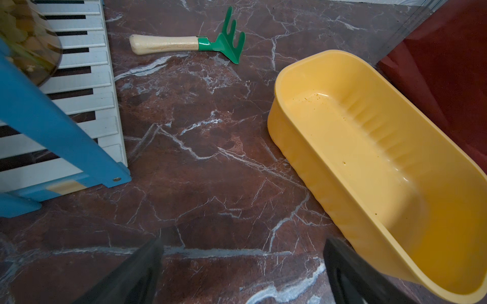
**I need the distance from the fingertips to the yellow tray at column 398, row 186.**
251 millimetres.

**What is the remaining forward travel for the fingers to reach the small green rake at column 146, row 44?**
198 millimetres.

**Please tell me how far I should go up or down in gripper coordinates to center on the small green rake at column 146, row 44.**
104 millimetres up.

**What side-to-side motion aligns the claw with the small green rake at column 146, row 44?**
127 millimetres to the left.

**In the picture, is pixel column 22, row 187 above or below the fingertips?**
Above.

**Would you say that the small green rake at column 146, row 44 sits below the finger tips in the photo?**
No.

